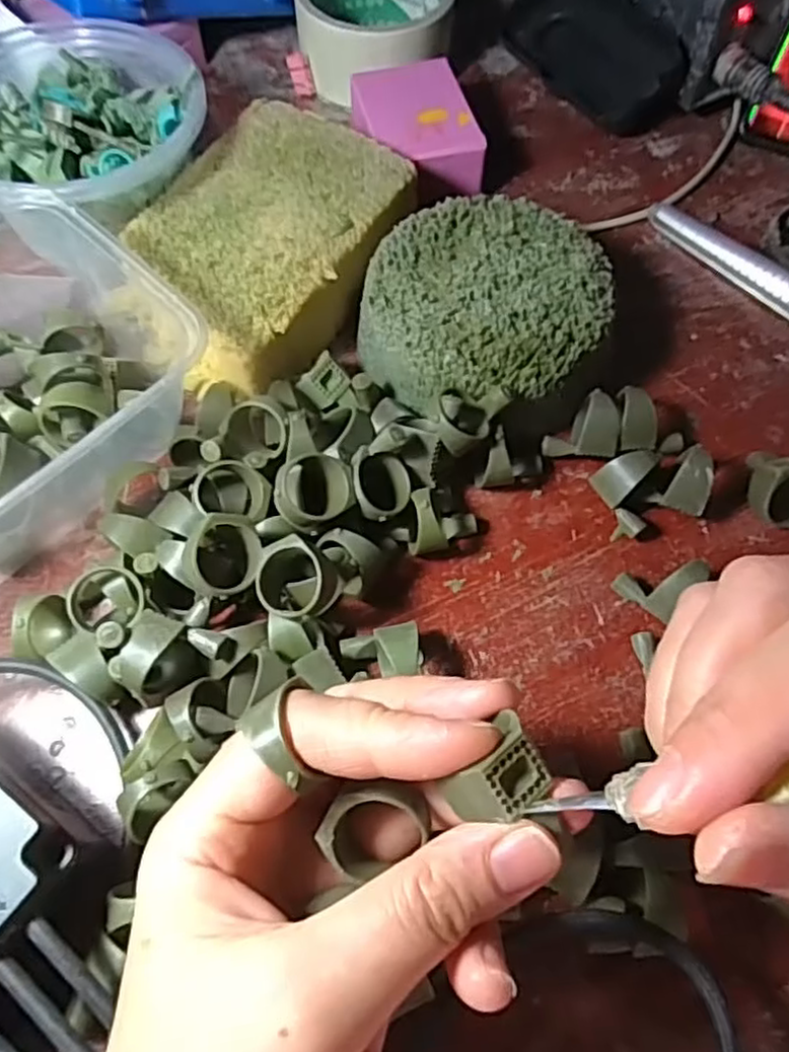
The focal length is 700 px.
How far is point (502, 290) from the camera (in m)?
0.278
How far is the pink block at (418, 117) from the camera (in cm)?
36.1
